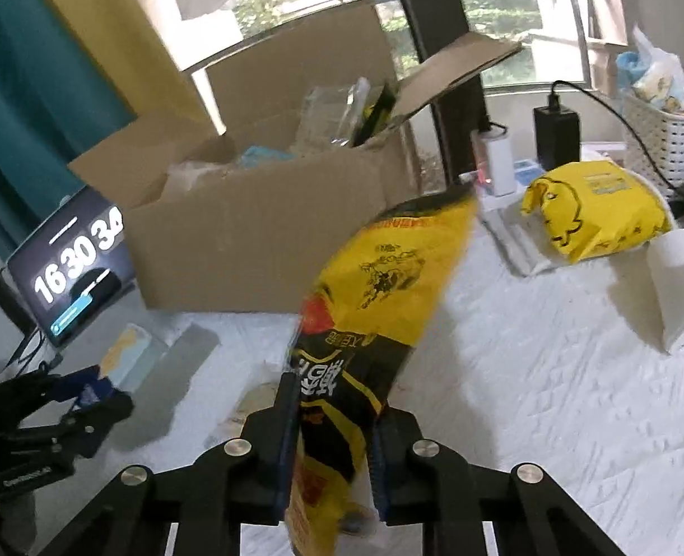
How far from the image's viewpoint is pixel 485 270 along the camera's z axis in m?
0.272

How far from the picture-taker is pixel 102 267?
419 millimetres

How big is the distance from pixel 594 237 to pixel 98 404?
0.341 m

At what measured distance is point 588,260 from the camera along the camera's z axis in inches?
9.26

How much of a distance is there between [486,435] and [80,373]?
11.25 inches

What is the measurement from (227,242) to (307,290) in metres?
0.075

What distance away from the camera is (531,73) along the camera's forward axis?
4.796ft

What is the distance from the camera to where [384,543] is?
5.52 inches

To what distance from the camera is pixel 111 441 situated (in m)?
0.237

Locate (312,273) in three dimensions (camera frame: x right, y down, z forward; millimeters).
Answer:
(-22, -4, 250)

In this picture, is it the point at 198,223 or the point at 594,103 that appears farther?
the point at 594,103

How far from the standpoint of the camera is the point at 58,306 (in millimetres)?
385

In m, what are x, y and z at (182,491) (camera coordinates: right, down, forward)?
(-0.036, 0.048, 0.061)

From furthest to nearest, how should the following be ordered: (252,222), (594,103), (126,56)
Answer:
(594,103) → (126,56) → (252,222)

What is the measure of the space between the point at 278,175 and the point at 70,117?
1.289 ft

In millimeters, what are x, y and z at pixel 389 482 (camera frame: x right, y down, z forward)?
(11, 46, 68)

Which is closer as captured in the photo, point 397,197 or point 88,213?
point 397,197

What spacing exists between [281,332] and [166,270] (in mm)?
126

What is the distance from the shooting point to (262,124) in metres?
0.445

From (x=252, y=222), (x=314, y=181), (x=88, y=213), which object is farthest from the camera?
(x=88, y=213)

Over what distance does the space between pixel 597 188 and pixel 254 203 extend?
0.846ft

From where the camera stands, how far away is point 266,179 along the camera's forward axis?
0.761 feet

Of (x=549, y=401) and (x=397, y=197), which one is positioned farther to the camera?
(x=397, y=197)
